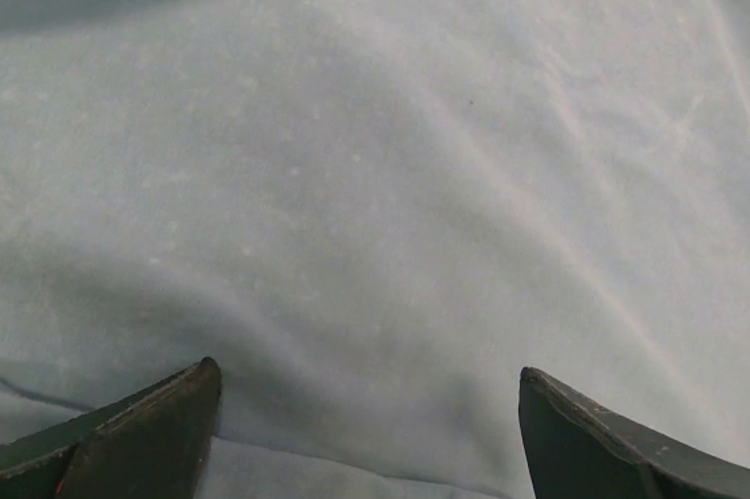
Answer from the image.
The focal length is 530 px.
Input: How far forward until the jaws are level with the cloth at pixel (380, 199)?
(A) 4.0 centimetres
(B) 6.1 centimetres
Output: (B) 6.1 centimetres
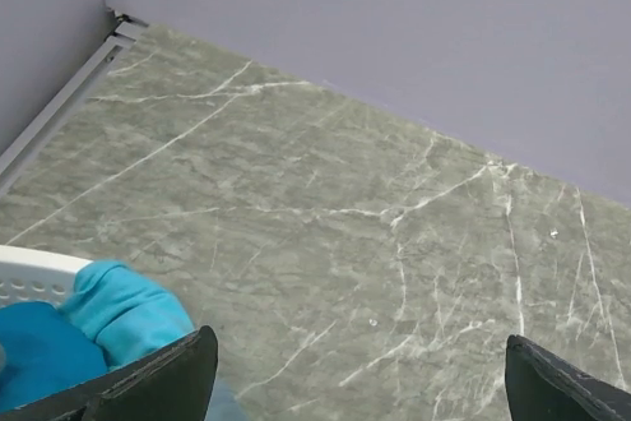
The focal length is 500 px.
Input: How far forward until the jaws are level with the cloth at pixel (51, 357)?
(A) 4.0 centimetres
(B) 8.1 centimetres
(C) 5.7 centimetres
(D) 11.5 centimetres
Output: (C) 5.7 centimetres
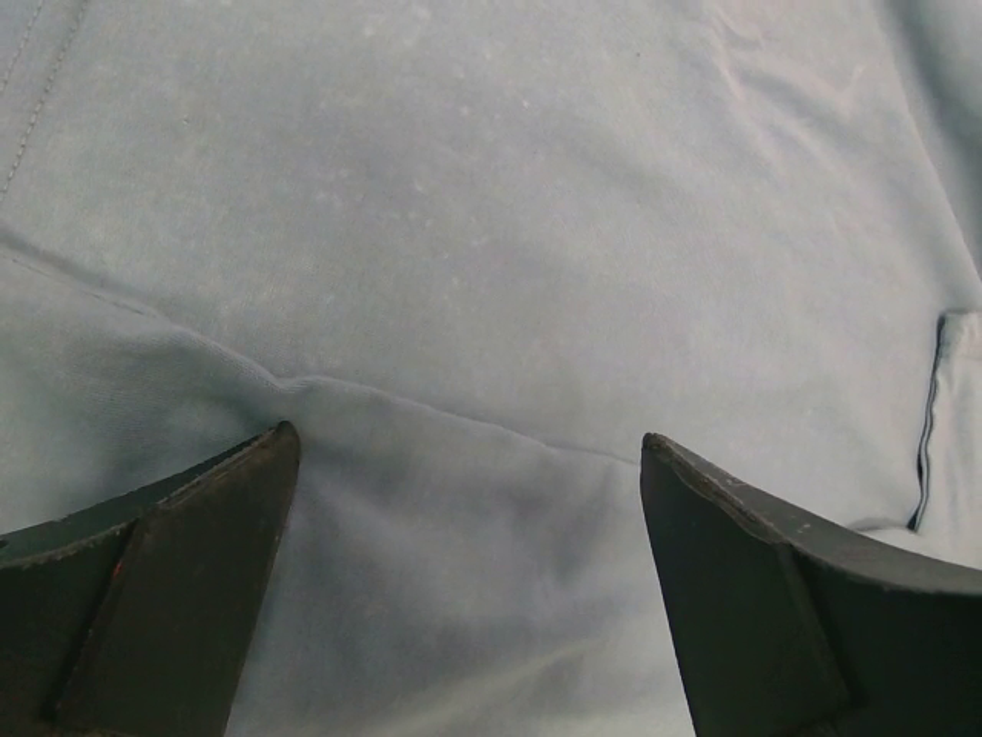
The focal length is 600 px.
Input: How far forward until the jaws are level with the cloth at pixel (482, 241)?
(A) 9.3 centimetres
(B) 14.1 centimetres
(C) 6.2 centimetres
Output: (C) 6.2 centimetres
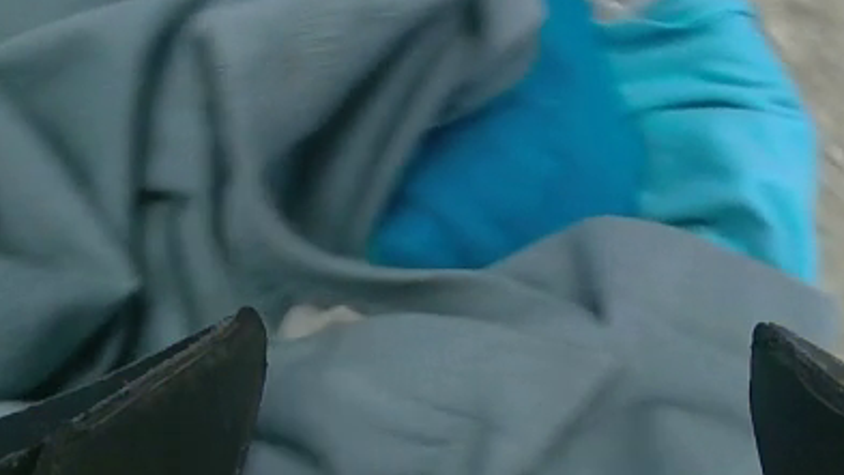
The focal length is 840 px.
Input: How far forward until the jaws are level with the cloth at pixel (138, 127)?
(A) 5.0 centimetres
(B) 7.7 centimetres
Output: (A) 5.0 centimetres
